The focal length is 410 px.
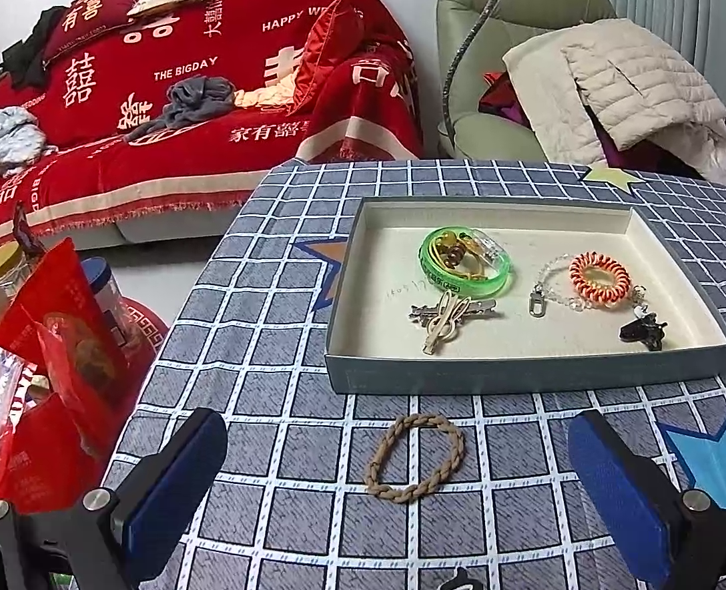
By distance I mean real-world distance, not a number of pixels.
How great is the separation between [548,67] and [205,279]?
0.83 m

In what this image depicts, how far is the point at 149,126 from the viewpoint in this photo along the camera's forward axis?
4.159 ft

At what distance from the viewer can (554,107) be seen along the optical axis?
0.73 meters

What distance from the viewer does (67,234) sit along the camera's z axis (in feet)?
4.07

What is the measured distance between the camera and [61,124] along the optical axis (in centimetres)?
151.6

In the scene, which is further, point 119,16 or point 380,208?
point 119,16

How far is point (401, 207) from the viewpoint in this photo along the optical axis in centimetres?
39.8

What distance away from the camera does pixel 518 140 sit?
30.39 inches

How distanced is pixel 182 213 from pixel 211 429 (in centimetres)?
126.1

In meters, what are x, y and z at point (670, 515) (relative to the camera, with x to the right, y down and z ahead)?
(0.058, 0.043, 0.054)

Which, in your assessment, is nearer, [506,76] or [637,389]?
[637,389]

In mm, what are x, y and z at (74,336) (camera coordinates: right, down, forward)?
(-379, 53, 440)

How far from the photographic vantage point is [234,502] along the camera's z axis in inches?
7.91

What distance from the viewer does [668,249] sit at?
29.9 cm

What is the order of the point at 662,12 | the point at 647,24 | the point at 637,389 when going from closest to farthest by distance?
the point at 637,389 < the point at 662,12 < the point at 647,24

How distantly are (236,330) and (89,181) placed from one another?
1257 mm

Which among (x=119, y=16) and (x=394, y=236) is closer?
(x=394, y=236)

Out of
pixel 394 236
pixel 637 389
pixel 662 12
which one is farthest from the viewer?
pixel 662 12

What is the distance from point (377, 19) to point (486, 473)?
5.450 feet

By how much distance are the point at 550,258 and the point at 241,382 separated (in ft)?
0.93

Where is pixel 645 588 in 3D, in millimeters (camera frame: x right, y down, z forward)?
(138, 150, 131)

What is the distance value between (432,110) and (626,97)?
1138 millimetres

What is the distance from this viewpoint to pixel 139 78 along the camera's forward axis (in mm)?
1438
